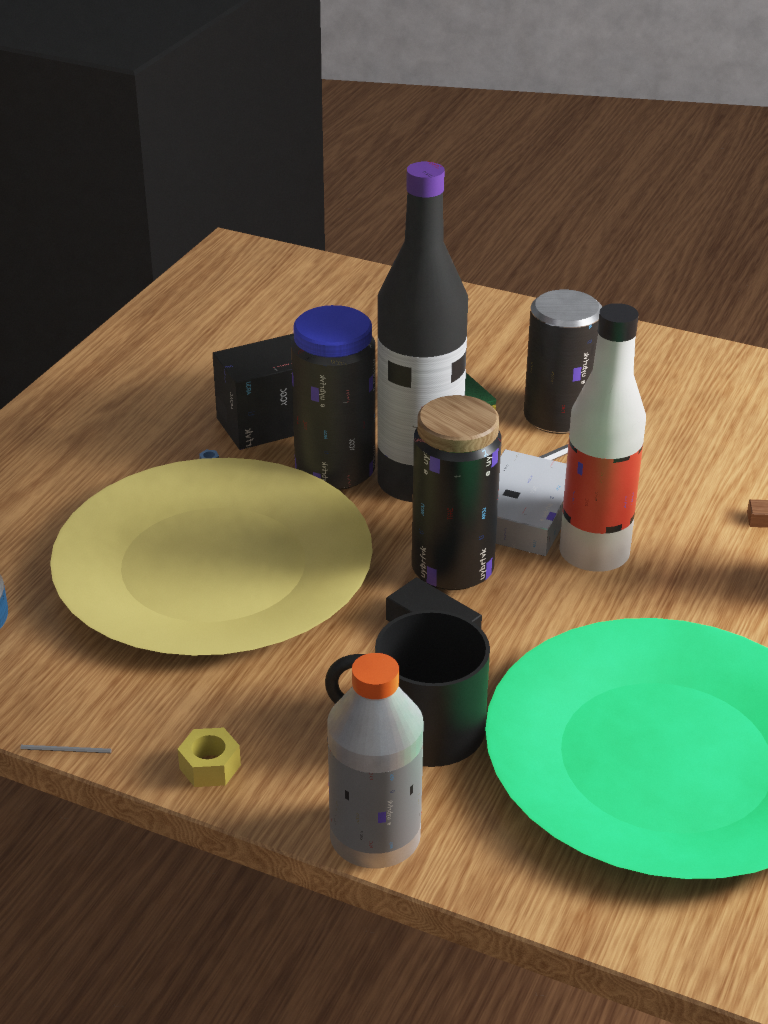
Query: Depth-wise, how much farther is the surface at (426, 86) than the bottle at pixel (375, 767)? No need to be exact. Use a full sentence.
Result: From the viewpoint, the surface at (426, 86) is farther than the bottle at pixel (375, 767) by approximately 3.3 m.
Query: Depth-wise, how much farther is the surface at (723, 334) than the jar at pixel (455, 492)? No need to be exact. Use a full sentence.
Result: From the viewpoint, the surface at (723, 334) is farther than the jar at pixel (455, 492) by approximately 2.0 m.
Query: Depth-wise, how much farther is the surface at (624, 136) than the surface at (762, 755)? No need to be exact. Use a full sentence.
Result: From the viewpoint, the surface at (624, 136) is farther than the surface at (762, 755) by approximately 2.9 m.
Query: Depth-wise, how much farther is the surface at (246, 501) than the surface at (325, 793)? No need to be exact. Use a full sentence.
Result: From the viewpoint, the surface at (246, 501) is farther than the surface at (325, 793) by approximately 0.3 m.
